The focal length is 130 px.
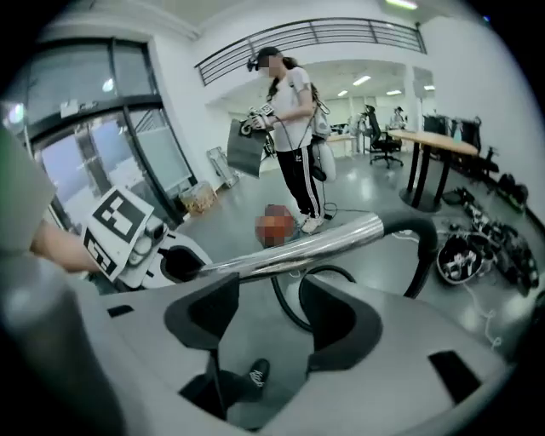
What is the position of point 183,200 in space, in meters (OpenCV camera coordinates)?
(-1.728, -0.255, 2.340)

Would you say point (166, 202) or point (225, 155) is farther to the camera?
point (225, 155)

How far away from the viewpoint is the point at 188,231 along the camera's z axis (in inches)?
81.76

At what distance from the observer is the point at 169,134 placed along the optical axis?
2.163 meters

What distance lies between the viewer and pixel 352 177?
1892 millimetres

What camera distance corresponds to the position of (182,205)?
2.534 metres

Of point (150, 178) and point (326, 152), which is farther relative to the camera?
point (150, 178)

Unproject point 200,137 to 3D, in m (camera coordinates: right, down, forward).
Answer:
(-1.660, -1.852, 2.673)

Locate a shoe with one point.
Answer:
(255, 373)

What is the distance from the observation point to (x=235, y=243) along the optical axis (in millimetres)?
1461

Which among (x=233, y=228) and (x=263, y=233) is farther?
(x=233, y=228)

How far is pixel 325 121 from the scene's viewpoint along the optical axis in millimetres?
757

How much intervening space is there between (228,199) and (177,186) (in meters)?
1.199

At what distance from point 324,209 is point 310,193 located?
20.16 inches

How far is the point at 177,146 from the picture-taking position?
2.375 m

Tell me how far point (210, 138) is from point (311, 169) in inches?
127.62

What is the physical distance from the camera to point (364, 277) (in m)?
0.719

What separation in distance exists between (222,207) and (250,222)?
101.0 cm
